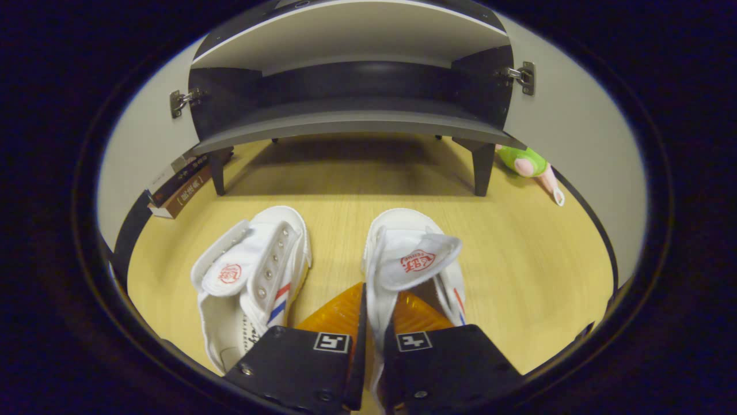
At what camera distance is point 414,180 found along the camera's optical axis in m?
0.291

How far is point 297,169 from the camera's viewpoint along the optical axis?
317 millimetres

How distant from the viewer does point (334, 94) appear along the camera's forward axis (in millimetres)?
358

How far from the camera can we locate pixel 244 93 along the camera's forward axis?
0.813 ft

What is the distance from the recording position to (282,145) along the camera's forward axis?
408 millimetres

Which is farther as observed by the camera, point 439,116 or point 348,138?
point 348,138

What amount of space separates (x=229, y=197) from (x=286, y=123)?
191mm

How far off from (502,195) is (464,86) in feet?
0.884

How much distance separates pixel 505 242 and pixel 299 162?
384 millimetres

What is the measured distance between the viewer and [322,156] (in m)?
0.350

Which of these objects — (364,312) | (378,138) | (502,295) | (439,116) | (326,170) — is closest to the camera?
(364,312)

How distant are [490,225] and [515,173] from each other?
0.240 m

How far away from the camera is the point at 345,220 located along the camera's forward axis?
22.8 centimetres

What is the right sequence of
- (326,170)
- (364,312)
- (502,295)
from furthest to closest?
1. (326,170)
2. (502,295)
3. (364,312)

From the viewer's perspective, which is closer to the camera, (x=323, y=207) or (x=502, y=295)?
(x=502, y=295)

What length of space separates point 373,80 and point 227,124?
13.30 inches

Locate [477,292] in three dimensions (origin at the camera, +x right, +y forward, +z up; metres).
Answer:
(0.112, 0.152, -0.095)

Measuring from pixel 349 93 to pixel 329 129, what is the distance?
0.284 meters

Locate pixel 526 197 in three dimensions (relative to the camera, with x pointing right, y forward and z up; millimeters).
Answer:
(301, 262, 31)

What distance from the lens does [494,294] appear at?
0.483 ft

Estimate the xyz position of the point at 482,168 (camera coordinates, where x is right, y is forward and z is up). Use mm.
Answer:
(169, 235, 75)

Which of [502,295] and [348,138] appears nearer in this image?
[502,295]

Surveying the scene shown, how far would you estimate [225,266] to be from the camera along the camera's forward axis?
9.6 cm
